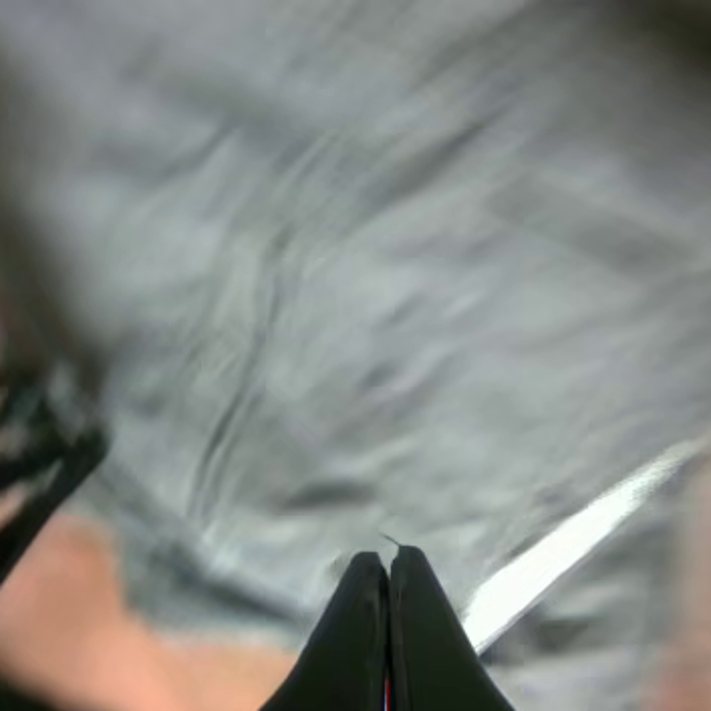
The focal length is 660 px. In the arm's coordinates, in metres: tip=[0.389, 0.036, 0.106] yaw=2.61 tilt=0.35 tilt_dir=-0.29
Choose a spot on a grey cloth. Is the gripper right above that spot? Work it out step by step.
Grey cloth: at (391, 234)
Where the gripper would land: (524, 297)
Error right in the picture ~ -0.042 m
Error up in the picture ~ 0.014 m
Picture right, in the arm's axes = (cos(yaw), sin(yaw)) = (cos(2.61), sin(2.61)) = (-0.862, 0.507)
Picture up, in the arm's axes = (-sin(yaw), cos(yaw)) = (-0.507, -0.862)
Move = error right * picture right + error up * picture up = -0.042 * (-0.862, 0.507) + 0.014 * (-0.507, -0.862) = (0.029, -0.033) m
Goal = tip + move = (0.389, 0.036) + (0.029, -0.033) = (0.418, 0.003) m
Distance to move = sqrt(0.029**2 + (-0.033)**2) = 0.044 m
Lined up (within 0.02 m)? 0.044 >= 0.02, so no
